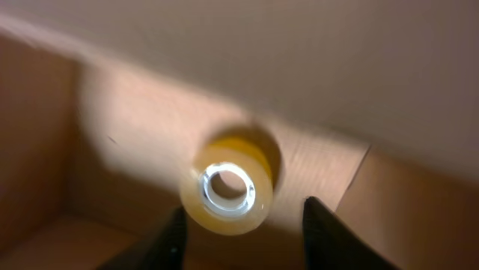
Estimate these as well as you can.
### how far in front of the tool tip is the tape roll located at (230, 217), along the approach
Something like 1.7 in.

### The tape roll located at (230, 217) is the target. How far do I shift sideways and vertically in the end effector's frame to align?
The gripper should go 0.2 in to the left and 1.4 in down.

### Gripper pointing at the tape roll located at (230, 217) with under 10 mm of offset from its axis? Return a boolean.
false

